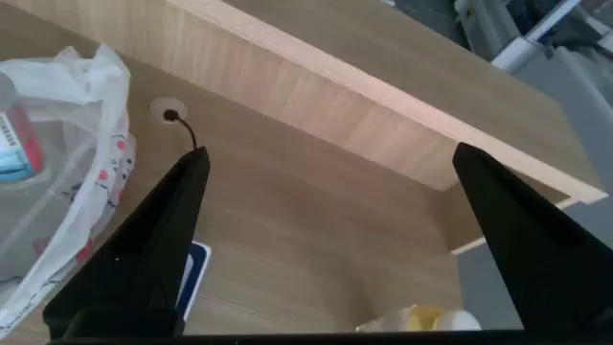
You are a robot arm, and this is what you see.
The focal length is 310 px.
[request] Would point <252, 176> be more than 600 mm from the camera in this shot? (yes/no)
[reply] no
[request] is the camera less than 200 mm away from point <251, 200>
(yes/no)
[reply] no
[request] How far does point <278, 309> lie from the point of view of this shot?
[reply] 415 mm
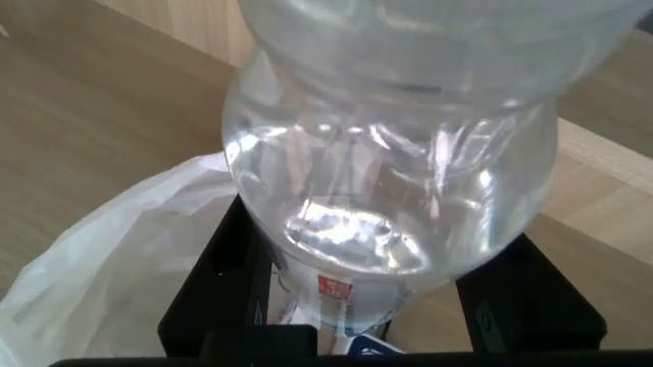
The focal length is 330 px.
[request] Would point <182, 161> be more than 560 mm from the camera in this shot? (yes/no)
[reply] no
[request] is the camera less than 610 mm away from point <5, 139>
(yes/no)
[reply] yes
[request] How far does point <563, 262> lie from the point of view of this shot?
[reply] 443 mm
